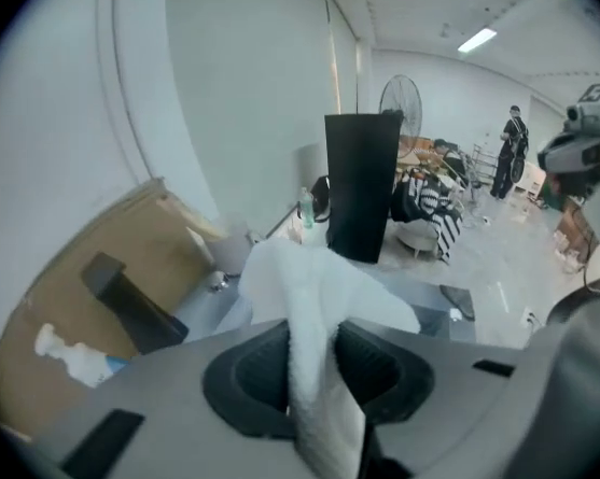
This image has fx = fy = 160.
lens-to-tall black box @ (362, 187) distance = 0.925m
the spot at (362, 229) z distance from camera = 1.119m
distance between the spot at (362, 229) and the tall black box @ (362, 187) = 0.324m
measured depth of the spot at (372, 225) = 1.052m
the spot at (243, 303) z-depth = 0.289m
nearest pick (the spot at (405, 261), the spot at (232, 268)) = the spot at (232, 268)
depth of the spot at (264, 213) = 0.878m
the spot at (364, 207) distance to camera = 1.000m
